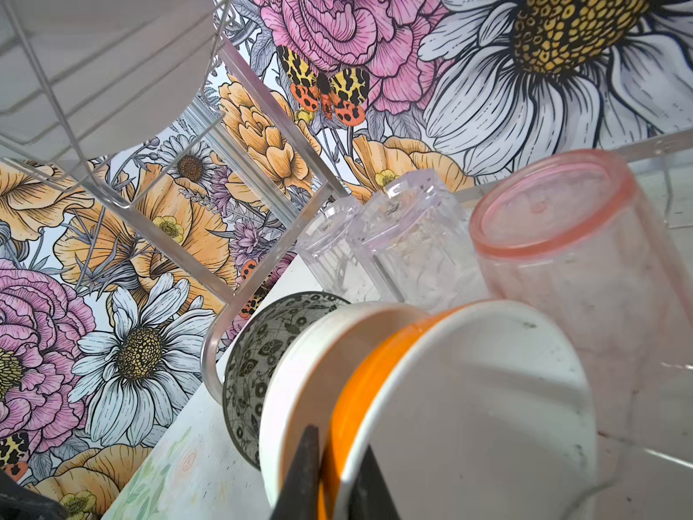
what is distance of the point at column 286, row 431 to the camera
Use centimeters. The point at column 286, row 431 sits about 10.5 cm away.
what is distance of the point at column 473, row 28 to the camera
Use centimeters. The point at column 473, row 28 sits about 28.9 cm away.
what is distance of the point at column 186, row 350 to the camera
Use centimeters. The point at column 186, row 350 sits about 64.5 cm away.
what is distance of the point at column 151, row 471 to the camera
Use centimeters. The point at column 151, row 471 sits about 48.7 cm away.
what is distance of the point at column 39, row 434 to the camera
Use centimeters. The point at column 39, row 434 sits about 49.9 cm away.
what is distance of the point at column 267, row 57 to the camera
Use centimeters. The point at column 267, row 57 sits about 45.8 cm away.
